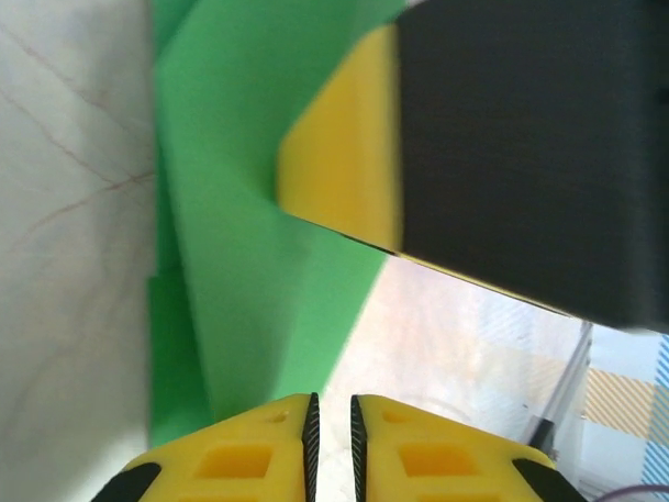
- Not the pixel distance, the real one: how far is point 355,75 from point 159,98 (mm)? Number only.
= 43
- In this photo, does point 211,473 lie less than 40 millimetres from the point the shot was taken from? Answer yes or no.
= no
- Is point 454,6 less than 40 millimetres away from where the picture was taken? Answer yes or no.
= no
- Please report the distance between the lens and point 12,346. I need it in mm. Number only.
= 74
- Estimate the distance that separates point 12,346 and point 454,6. I need it in mm. Number only.
= 92
